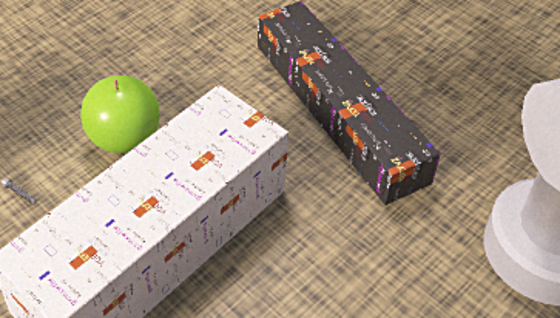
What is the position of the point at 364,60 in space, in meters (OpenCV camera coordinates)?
(0.073, -0.085, 0.727)

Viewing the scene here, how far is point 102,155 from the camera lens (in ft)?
2.131

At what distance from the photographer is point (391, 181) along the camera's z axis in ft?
1.993

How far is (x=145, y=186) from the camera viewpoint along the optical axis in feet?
1.793

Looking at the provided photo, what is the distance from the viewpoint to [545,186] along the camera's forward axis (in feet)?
1.773

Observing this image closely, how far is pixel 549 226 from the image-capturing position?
0.554 m

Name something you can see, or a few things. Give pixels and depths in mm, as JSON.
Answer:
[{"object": "box", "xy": [141, 227], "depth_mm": 526}]

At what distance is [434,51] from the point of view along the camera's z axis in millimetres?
737

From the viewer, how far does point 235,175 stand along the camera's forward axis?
0.555m

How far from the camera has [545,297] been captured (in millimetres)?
577

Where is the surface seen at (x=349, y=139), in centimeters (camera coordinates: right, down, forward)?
(5.2, -1.5, 64.0)
